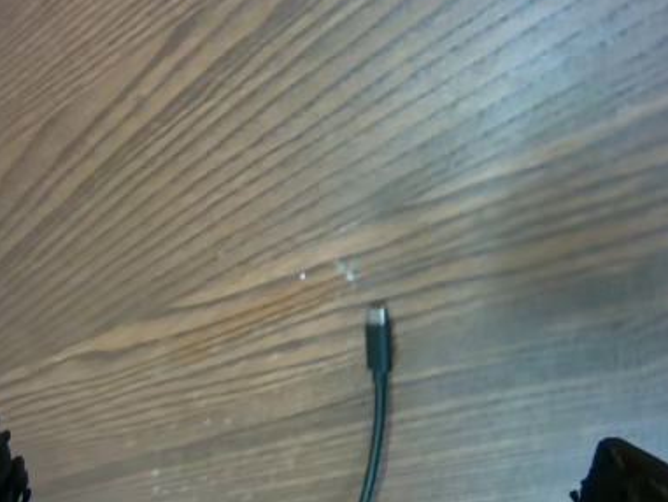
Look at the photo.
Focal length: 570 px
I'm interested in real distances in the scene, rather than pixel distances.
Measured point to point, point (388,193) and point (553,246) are 7 centimeters apart.
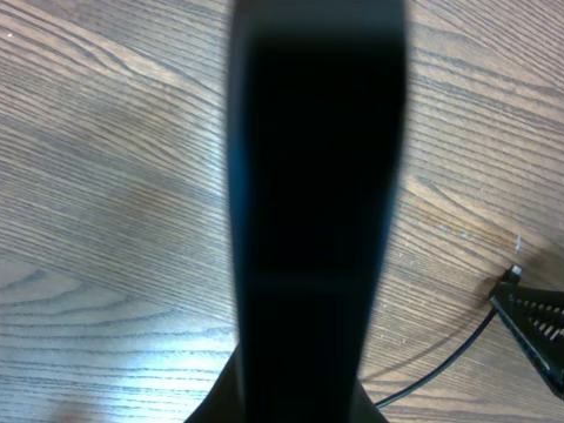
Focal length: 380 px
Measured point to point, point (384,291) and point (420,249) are 5 centimeters apart.
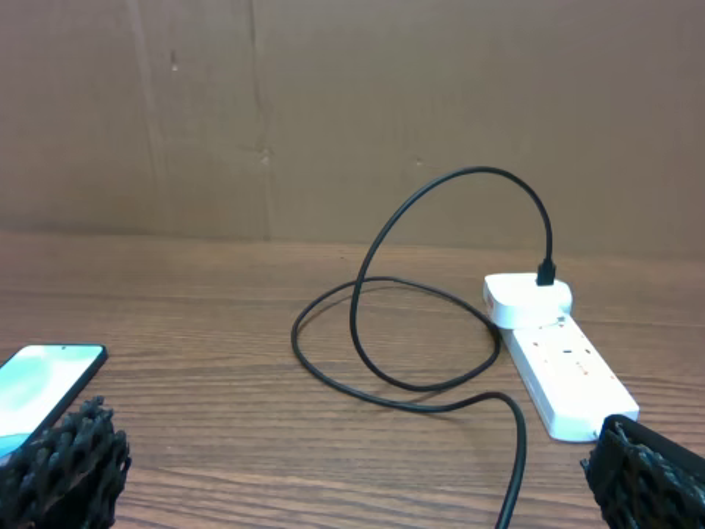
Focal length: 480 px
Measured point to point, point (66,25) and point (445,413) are 60 centimeters apart.
